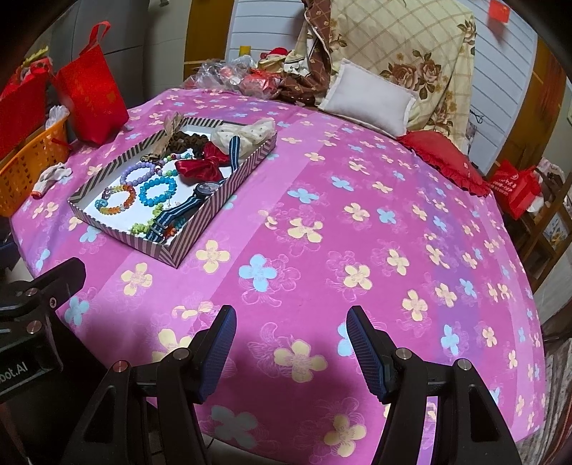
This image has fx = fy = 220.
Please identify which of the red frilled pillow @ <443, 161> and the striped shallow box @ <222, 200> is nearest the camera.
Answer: striped shallow box
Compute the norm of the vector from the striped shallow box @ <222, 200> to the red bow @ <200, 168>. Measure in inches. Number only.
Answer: 3.0
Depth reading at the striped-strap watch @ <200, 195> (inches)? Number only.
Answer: 10.3
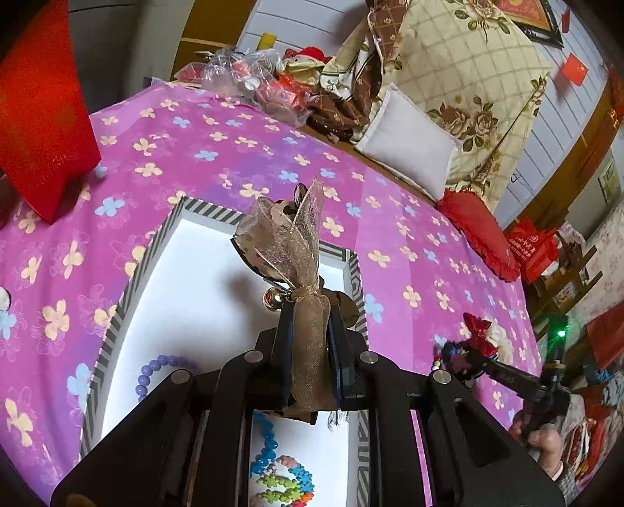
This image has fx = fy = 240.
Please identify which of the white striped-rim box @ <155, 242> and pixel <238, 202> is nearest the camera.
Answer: white striped-rim box @ <155, 242>
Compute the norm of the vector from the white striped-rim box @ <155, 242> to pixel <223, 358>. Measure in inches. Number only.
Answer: 5.0
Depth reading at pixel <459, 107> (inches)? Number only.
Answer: 28.8
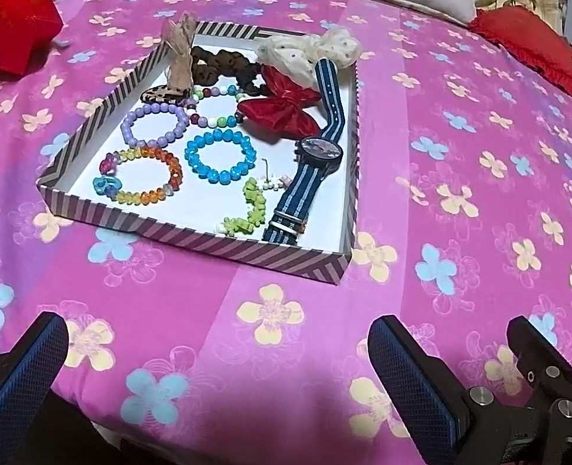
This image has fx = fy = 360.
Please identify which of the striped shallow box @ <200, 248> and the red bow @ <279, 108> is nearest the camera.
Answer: striped shallow box
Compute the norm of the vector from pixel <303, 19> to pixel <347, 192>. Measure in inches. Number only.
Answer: 16.6
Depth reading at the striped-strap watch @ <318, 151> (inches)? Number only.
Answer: 11.8
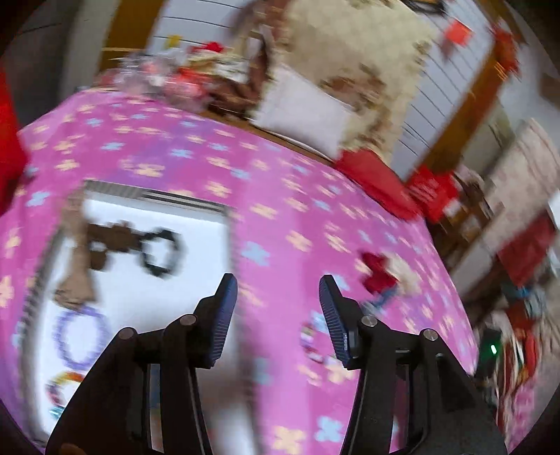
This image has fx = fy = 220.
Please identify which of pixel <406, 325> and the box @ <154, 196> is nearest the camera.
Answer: box @ <154, 196>
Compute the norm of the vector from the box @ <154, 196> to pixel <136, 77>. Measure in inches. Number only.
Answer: 24.1
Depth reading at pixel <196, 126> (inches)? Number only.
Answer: 20.4
